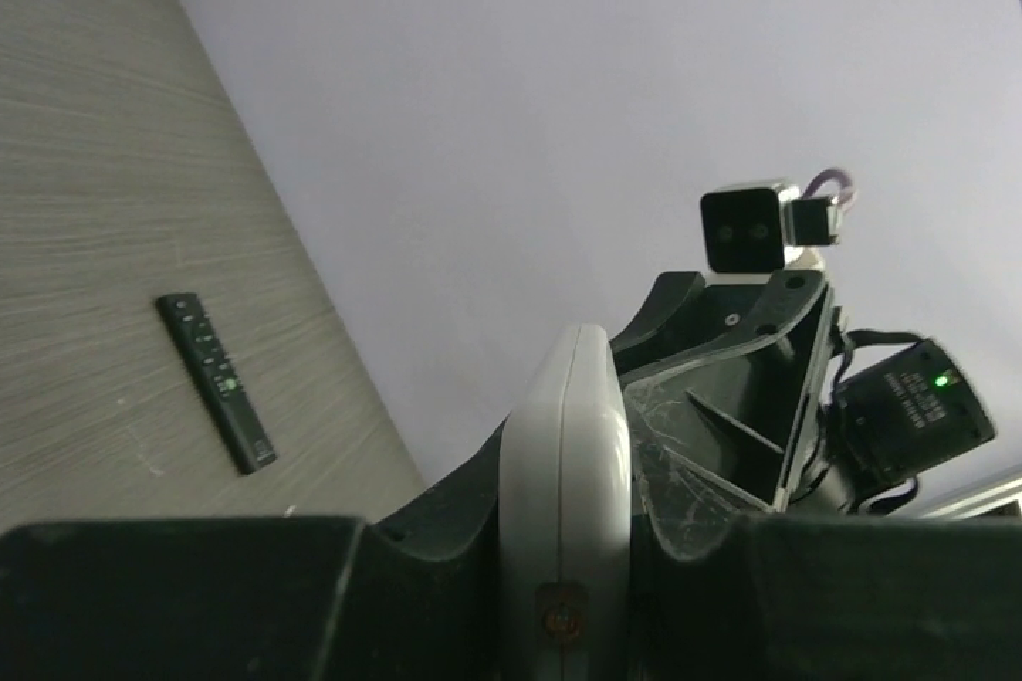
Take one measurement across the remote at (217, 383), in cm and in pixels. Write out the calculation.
True size ≈ 14.8 cm
Edge pixels: (173, 294), (260, 467)
Size in the image = √((260 − 173)² + (467 − 294)²) = 194 px
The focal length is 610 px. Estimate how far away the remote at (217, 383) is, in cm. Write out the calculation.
Depth = focal length × true size / size in the image = 610 × 14.8 / 194 = 46.5 cm
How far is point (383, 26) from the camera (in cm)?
72.3
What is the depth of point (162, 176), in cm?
53.3
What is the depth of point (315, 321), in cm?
69.6
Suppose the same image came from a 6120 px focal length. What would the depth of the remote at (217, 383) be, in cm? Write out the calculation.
Depth = focal length × true size / size in the image = 6120 × 14.8 / 194 = 466.9 cm
